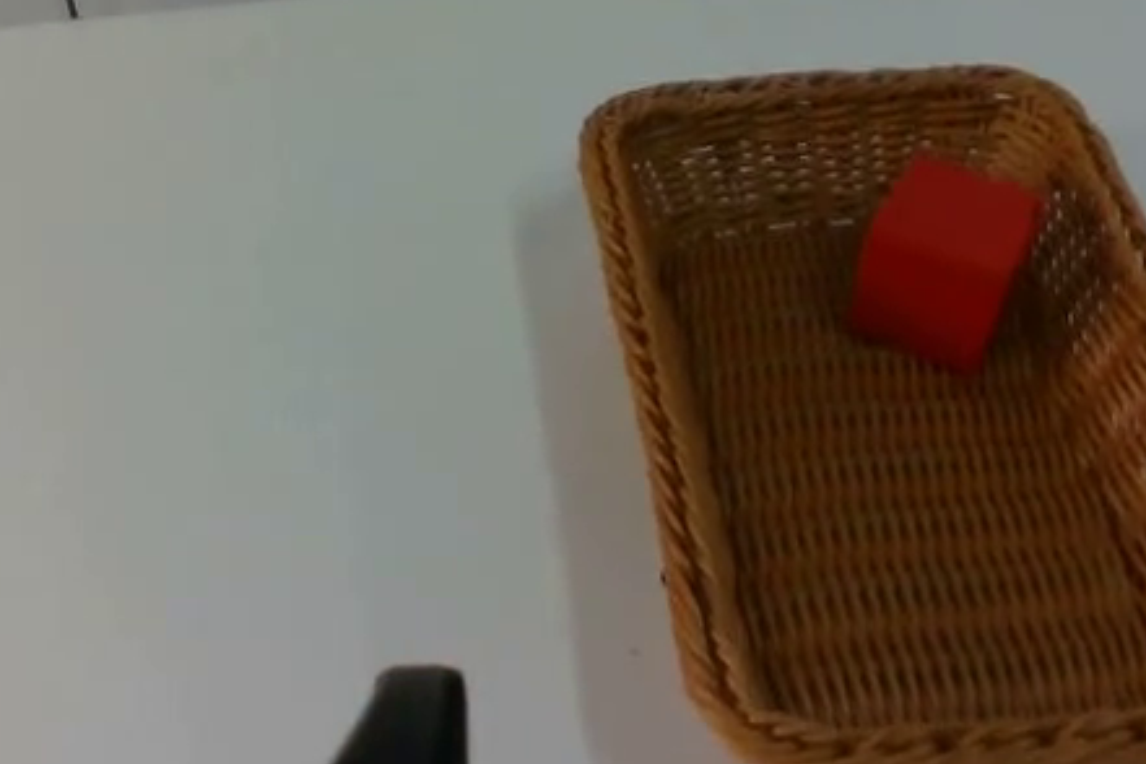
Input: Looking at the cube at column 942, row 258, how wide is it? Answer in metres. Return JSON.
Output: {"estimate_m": 0.049}
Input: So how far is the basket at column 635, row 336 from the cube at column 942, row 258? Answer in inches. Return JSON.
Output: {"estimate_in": 4.3}
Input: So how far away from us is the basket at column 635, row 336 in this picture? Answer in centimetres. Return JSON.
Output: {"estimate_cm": 51.6}
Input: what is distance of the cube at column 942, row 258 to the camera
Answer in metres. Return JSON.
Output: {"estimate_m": 0.535}
